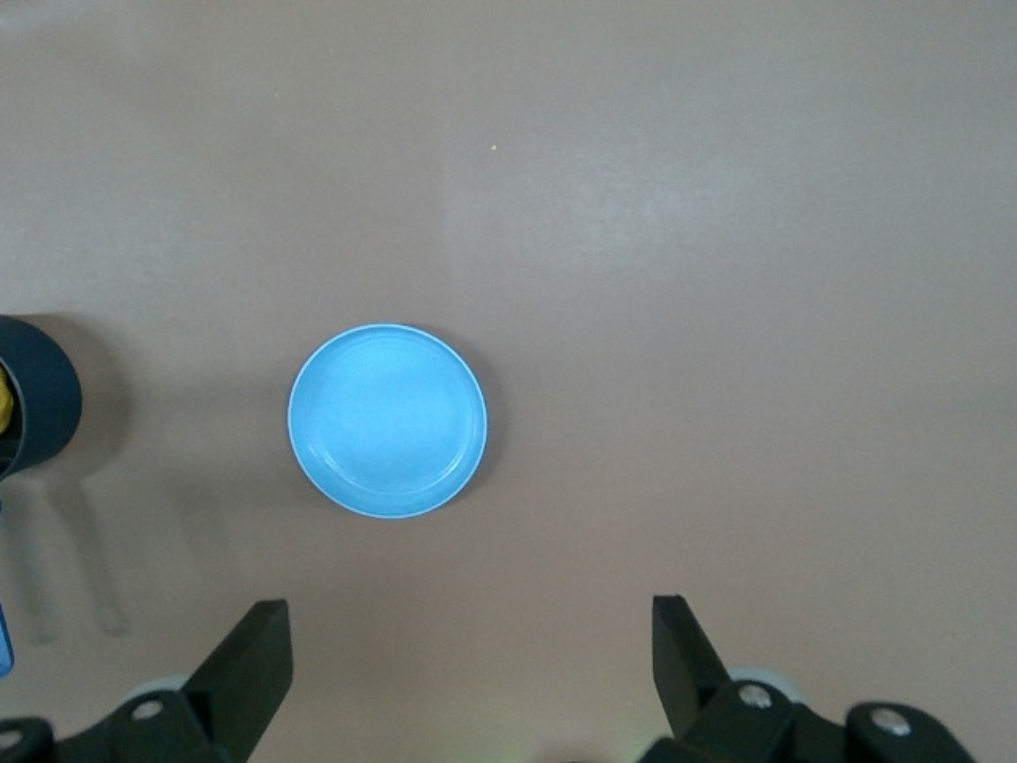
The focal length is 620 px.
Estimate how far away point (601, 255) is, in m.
0.602
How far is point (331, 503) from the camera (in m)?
0.649
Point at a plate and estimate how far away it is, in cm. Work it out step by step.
Location: (390, 422)
Edges: (288, 422), (487, 422)
Span in pixels = 487 - 288 = 199 px
True span ~ 19.7 cm
Depth = focal length * true span / span in pixels = 620 * 19.7 / 199 = 61.4 cm
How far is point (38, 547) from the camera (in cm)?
66.0
